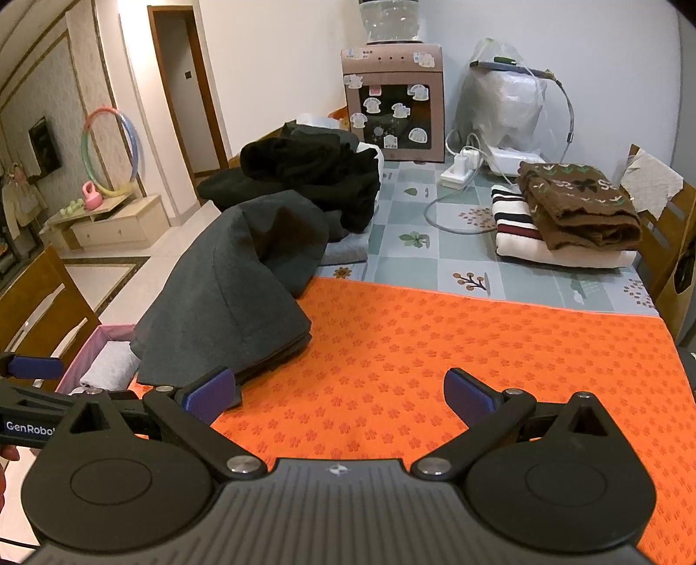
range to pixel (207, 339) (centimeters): 32
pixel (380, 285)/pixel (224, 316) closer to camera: pixel (224, 316)
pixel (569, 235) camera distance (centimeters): 40
